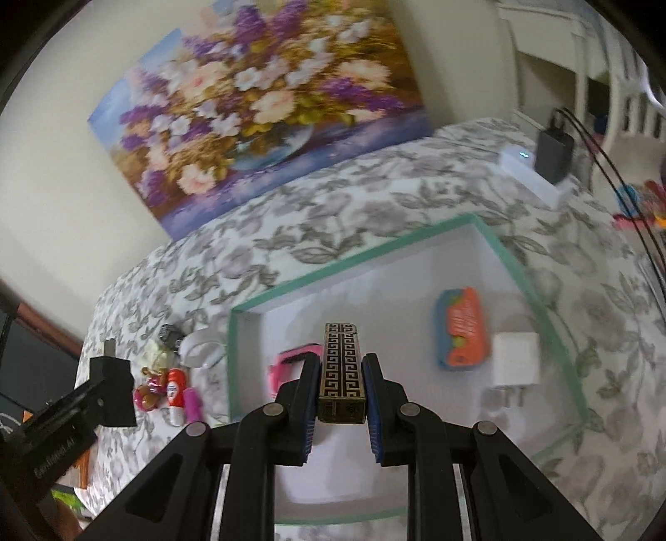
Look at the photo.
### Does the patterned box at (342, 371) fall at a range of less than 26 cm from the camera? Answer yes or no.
yes

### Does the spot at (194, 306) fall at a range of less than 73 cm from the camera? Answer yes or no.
yes

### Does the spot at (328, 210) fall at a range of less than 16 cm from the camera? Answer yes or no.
no

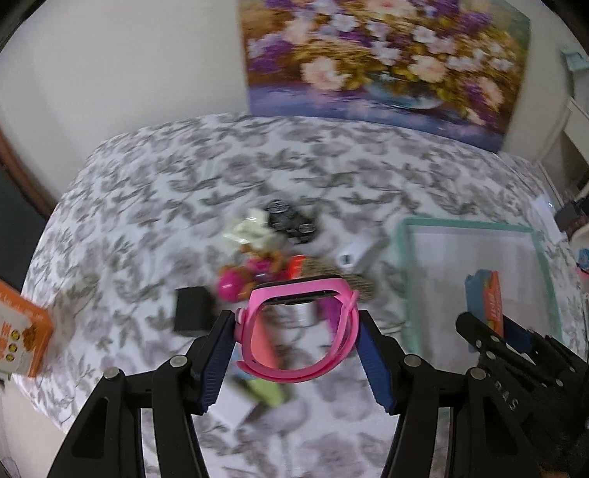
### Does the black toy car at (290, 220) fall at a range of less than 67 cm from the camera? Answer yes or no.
yes

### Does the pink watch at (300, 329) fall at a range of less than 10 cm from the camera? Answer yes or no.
no

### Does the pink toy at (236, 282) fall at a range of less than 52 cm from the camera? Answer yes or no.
yes

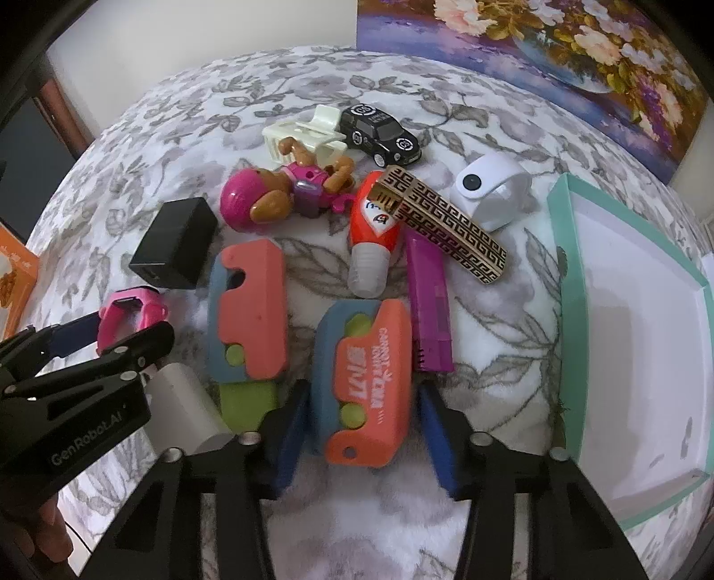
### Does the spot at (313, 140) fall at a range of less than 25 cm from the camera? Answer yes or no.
yes

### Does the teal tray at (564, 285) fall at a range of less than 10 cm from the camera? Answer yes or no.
no

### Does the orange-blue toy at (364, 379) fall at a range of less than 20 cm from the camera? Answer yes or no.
yes

